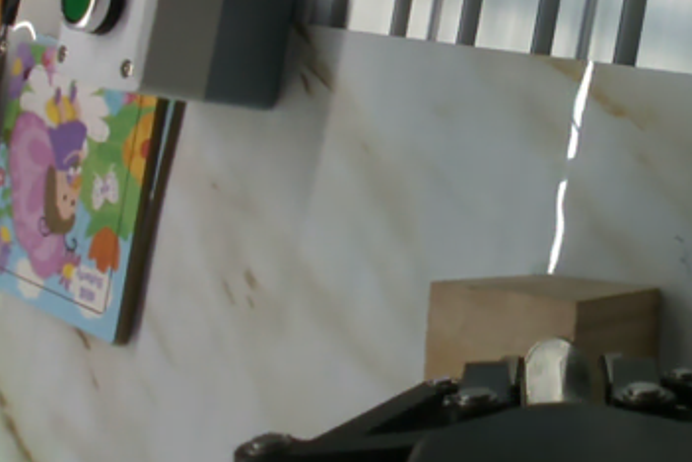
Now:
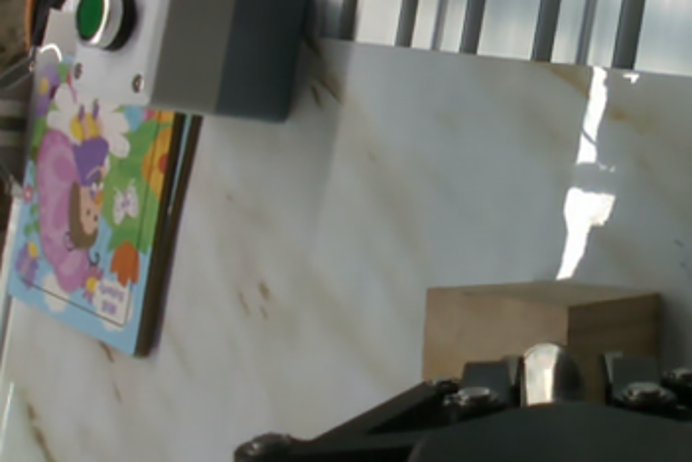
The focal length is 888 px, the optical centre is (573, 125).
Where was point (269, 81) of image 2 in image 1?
[257, 68]
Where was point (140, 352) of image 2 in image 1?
[120, 340]
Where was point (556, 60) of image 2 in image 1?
[556, 54]
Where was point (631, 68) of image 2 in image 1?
[633, 64]
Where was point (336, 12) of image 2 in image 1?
[327, 0]
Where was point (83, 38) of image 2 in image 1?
[69, 21]
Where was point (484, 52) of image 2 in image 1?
[481, 44]
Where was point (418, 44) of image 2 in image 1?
[414, 34]
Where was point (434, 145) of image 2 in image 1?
[429, 136]
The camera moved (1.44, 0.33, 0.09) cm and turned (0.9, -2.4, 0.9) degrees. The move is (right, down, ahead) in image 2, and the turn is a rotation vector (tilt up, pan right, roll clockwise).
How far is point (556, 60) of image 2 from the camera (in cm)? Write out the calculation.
In image 1: (556, 54)
Lens distortion: small
Without the rotation = (556, 54) rotated by (-0.9, 2.4, -0.9) degrees = (592, 68)
Disparity in x = 592 − 556 = 36 px
Pixels from centre = 592 − 573 = 19 px
Depth = (focal length × move right − pixels from centre × move ahead) ÷ disparity = (888 × 1.44 − 19 × 0.09) ÷ 36 = (1278.72 − 1.71) ÷ 36 = 1277.01 ÷ 36 = 35.5 cm
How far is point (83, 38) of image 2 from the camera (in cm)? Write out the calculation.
In image 1: (69, 21)
Lens distortion: small
Without the rotation = (69, 21) rotated by (-0.9, 2.4, -0.9) degrees = (116, 45)
Disparity in x = 116 − 83 = 33 px
Pixels from centre = 116 − 573 = -457 px
Depth = (focal length × move right − pixels from centre × move ahead) ÷ disparity = (888 × 1.44 − (-457) × 0.09) ÷ 33 = (1278.72 − (-41.13)) ÷ 33 = 1319.85 ÷ 33 = 40.0 cm
